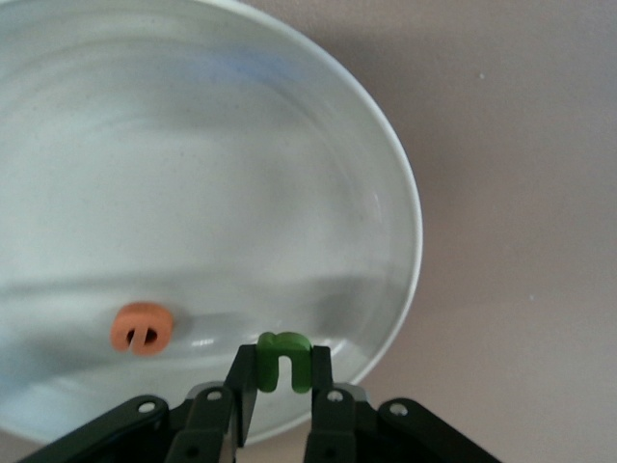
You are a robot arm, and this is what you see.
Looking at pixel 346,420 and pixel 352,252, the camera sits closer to pixel 346,420.
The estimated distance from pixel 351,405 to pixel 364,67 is 12 cm.
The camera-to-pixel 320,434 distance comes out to 9 cm.
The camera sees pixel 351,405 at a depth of 11 cm.
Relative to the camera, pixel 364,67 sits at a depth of 14 cm.
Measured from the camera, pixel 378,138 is 13 cm away.
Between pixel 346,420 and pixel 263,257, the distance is 8 cm.
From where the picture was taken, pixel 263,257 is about 17 cm away.
